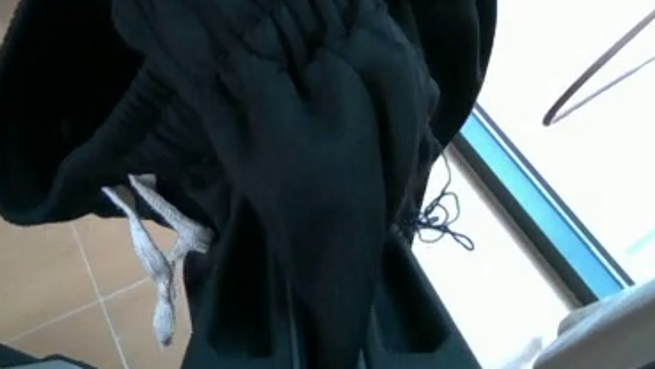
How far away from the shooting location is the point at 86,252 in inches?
49.09

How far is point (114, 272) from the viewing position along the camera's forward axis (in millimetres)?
1229

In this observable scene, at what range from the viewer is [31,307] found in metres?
1.173

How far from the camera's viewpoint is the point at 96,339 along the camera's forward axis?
1.154m

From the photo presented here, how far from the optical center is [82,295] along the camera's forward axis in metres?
1.199

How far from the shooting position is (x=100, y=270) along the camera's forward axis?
1.229m

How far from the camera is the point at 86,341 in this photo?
3.779 feet

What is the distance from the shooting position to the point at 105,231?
4.182 feet
